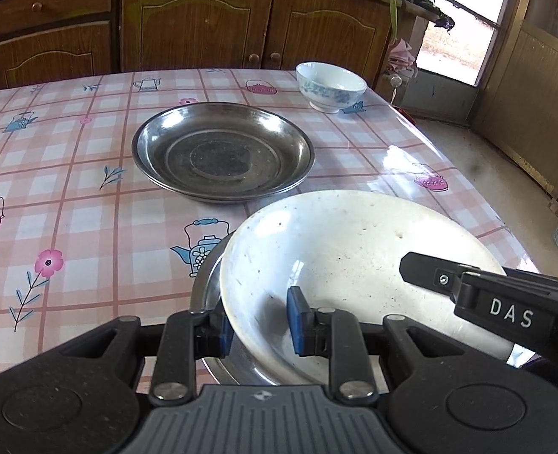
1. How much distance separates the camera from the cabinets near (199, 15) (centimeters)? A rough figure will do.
Roughly 62cm
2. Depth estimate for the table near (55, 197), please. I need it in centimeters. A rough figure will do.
Roughly 28cm
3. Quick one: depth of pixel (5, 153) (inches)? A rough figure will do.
Roughly 12in
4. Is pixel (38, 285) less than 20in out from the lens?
Yes
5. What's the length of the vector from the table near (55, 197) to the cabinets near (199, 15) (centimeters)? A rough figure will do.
Roughly 58cm
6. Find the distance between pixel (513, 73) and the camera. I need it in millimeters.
Roughly 1526mm
